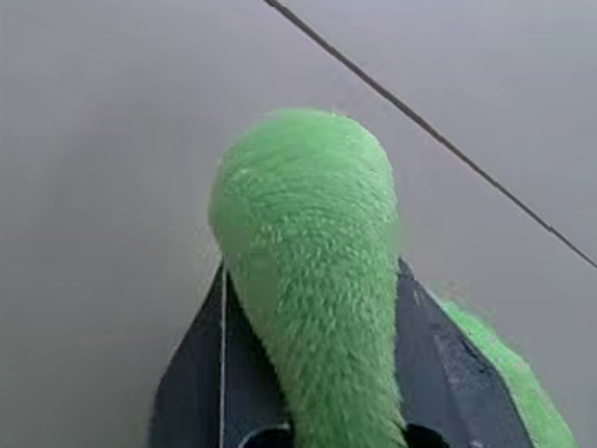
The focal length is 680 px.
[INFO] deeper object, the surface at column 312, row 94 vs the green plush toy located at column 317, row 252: surface at column 312, row 94
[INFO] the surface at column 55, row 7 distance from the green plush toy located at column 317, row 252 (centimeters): 7.0
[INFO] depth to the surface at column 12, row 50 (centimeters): 10.0
